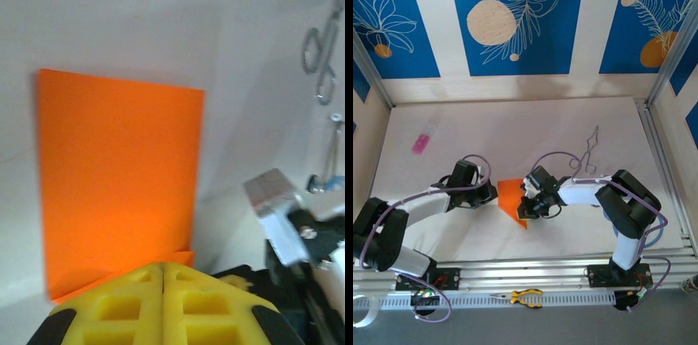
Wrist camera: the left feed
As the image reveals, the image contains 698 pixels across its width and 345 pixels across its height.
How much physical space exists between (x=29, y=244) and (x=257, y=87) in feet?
0.687

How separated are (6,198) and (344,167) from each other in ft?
1.715

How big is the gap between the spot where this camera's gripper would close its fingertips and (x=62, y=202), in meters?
0.061

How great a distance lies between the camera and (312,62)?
323mm

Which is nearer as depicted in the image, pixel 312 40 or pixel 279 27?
pixel 279 27

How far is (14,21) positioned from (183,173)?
0.121 m

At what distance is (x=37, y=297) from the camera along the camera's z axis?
0.406 ft

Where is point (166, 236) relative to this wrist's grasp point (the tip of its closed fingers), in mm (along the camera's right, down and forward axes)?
(-1, 6, 88)

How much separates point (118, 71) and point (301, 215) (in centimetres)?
11.2

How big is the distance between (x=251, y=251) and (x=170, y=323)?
23.6cm

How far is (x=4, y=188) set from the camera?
0.108 meters

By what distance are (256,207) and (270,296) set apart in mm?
56

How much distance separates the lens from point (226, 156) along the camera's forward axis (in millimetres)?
221

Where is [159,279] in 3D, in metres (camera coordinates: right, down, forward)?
(-0.004, 0.029, 0.077)

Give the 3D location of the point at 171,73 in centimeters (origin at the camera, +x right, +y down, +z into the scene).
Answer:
(-0.1, -5.8, 16.6)

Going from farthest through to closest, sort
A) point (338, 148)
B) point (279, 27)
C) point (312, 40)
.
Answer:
point (338, 148) > point (312, 40) > point (279, 27)

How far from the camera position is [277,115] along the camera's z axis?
279mm

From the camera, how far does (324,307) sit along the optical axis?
0.155m

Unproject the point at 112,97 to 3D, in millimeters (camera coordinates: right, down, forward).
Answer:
(-30, -37, 138)

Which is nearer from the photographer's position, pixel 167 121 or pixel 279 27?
pixel 167 121

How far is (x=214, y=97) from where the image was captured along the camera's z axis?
19.9cm

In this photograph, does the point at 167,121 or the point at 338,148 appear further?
the point at 338,148

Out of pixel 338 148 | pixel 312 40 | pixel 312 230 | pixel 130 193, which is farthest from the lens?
pixel 338 148

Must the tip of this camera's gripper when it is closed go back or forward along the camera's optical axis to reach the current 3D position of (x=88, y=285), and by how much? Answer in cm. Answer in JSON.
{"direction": "forward", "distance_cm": 4.9}

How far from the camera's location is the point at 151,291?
2.80 inches

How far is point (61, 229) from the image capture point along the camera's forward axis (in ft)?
0.419

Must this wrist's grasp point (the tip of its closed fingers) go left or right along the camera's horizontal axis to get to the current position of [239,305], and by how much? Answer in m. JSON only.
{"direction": "right", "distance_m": 0.018}
